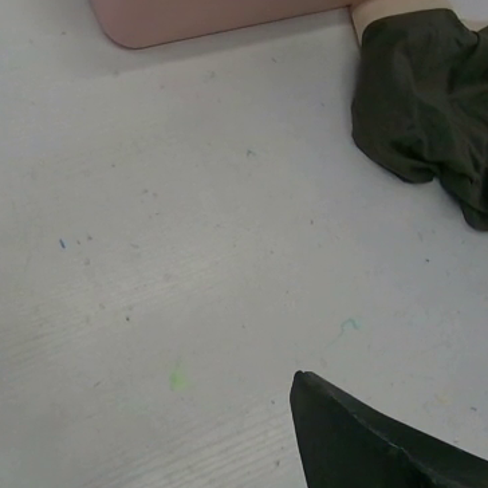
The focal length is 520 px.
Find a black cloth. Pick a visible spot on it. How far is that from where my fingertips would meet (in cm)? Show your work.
Where the fingertips would meet: at (137, 376), depth ≈ 14.8 cm
Black cloth: at (481, 111), depth ≈ 45.6 cm
Forward = object depth - fingertip depth = 45.6 - 14.8 = 30.8 cm
Right of the fingertips ≈ 28.6 cm
Down from the fingertips ≈ -18.1 cm
Total distance = sqrt(forward^2 + right^2 + down^2) = sqrt(30.8^2 + 28.6^2 + (-18.1)^2) = 45.8 cm
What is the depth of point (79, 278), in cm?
33.5
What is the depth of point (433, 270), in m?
0.422
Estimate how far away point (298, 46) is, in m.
0.429
